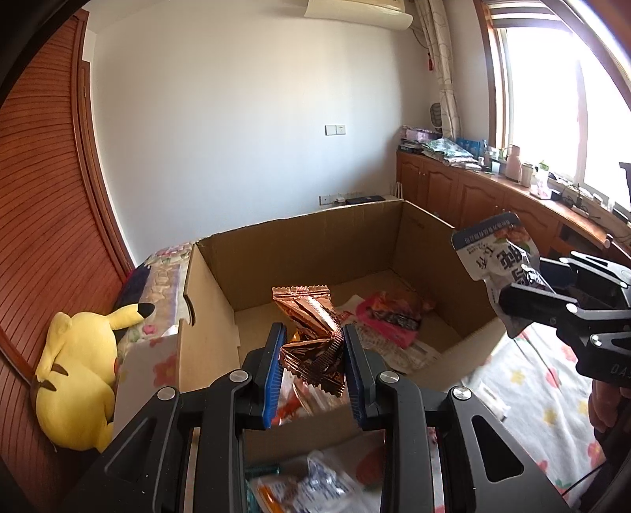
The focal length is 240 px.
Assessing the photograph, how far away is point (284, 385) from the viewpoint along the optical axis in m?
0.211

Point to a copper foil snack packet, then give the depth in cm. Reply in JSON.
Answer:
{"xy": [312, 335], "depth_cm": 10.9}

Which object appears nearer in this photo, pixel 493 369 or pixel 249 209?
pixel 493 369

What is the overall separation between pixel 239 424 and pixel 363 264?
0.316 metres

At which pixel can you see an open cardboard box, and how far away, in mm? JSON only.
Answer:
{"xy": [426, 252], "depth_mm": 303}

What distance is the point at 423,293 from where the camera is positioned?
0.320m

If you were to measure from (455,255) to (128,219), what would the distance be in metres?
2.053

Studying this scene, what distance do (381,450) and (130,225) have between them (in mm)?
2072

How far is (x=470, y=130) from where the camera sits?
131.5cm

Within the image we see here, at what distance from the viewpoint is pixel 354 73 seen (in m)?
1.357

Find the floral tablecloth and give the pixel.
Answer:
[551,414]

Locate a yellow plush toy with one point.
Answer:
[75,375]

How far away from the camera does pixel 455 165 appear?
49.17 inches

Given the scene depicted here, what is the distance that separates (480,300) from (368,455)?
0.643ft

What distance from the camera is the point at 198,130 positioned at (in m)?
1.322

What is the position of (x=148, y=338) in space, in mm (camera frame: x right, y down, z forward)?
(-434, 187, 514)

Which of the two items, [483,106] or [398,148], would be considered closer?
[483,106]

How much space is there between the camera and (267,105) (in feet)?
4.499

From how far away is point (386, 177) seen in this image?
1.920 metres

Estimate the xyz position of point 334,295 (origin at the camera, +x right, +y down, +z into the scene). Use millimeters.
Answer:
(29, 40, 340)

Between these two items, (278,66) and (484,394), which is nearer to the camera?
(484,394)
